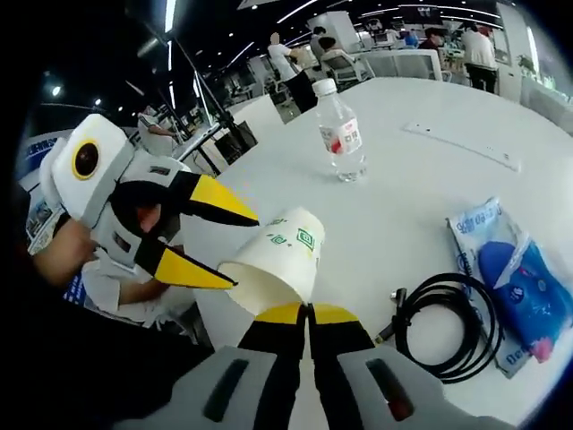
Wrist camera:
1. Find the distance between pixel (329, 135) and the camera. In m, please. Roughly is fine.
0.28 m
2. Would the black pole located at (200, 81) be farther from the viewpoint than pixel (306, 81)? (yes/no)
No
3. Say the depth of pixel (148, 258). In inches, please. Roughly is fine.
3 in
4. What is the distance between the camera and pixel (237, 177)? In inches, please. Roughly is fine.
22 in
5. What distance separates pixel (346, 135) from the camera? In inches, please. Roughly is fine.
10 in
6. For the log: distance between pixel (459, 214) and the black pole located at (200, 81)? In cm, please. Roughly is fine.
99 cm
